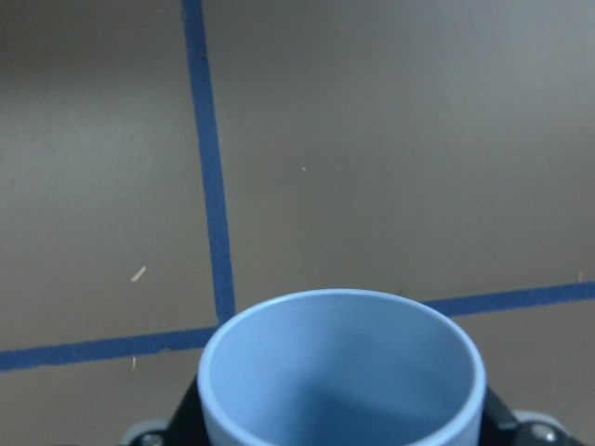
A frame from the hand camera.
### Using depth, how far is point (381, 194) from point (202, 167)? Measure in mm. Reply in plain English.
From point (381, 194) to point (202, 167) it is 94 mm.

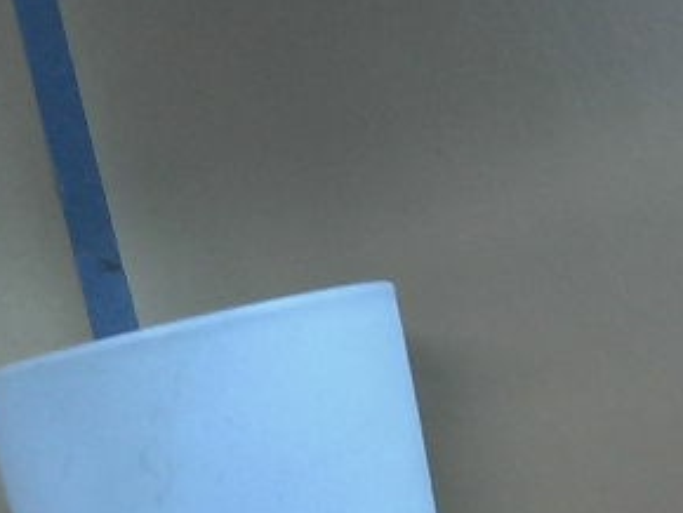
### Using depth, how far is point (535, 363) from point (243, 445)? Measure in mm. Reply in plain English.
From point (535, 363) to point (243, 445) it is 95 mm.

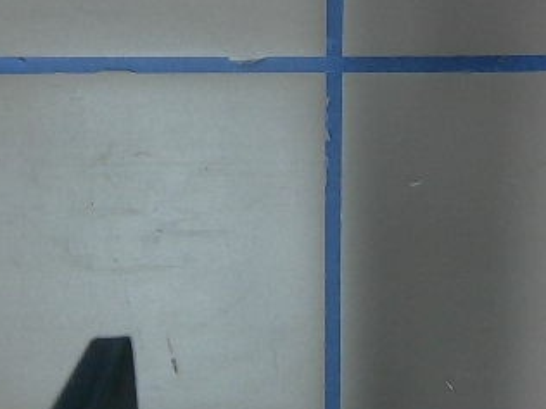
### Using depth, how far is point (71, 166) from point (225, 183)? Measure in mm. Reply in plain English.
From point (71, 166) to point (225, 183) it is 94 mm.

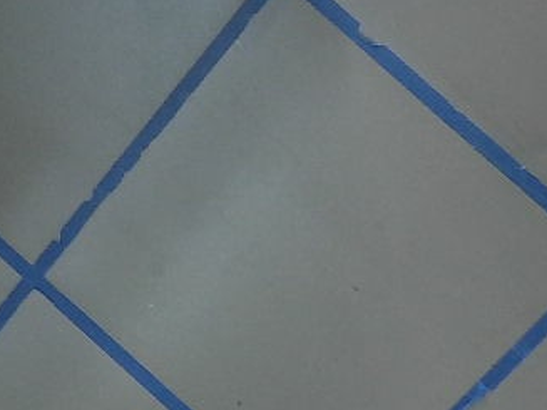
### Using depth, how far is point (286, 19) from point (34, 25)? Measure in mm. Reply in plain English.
From point (286, 19) to point (34, 25) it is 153 mm.

